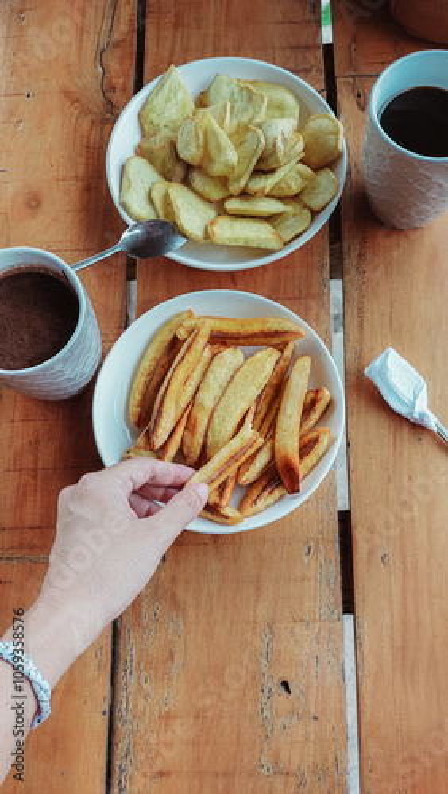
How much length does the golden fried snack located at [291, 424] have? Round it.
0.10 metres
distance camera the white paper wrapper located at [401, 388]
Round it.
0.88 metres
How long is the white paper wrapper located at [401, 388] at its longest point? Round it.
0.08 metres
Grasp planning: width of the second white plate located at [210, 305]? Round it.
0.20 metres
